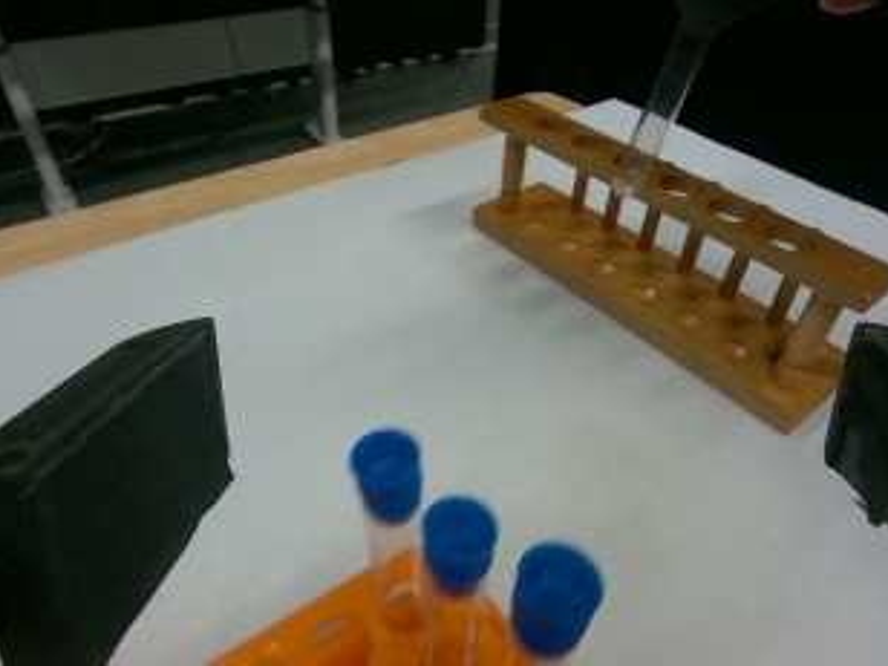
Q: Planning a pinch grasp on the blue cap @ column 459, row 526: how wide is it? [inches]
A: 0.6 inches.
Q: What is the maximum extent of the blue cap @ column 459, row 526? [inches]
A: 0.8 inches.
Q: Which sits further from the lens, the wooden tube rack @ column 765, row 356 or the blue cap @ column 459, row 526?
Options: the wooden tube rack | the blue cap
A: the wooden tube rack
